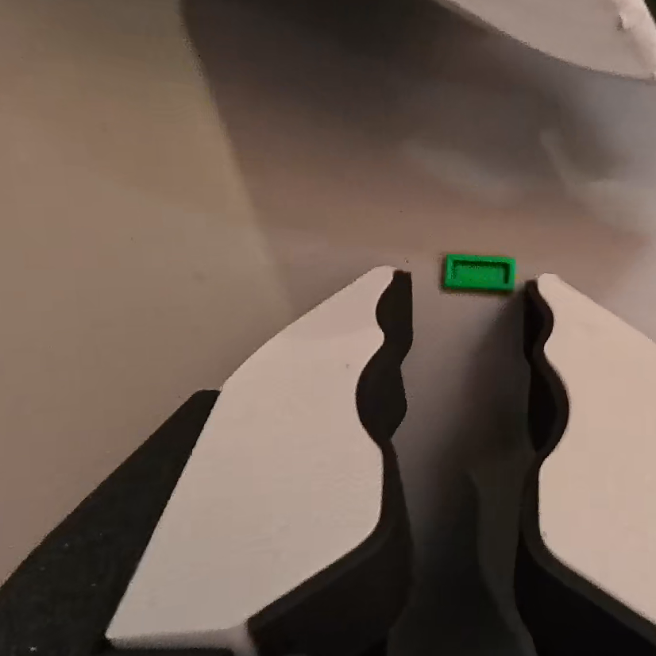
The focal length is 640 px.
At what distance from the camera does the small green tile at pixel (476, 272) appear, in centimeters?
14.3 centimeters
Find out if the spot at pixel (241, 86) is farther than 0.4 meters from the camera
No
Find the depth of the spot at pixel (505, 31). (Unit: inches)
3.9 inches
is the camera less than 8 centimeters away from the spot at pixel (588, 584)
Yes
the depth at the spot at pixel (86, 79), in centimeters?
17.6 centimeters
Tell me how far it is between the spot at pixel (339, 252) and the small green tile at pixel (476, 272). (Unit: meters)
0.033 meters
